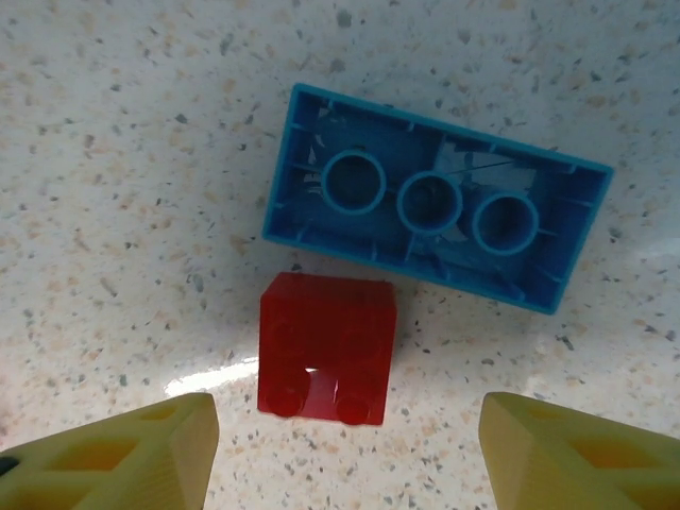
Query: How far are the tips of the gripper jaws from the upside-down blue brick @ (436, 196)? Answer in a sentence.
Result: From the fingertips, the distance to the upside-down blue brick @ (436, 196) comes to 2.1 in.
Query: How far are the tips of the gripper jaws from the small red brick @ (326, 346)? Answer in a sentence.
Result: From the fingertips, the distance to the small red brick @ (326, 346) comes to 0.6 in.
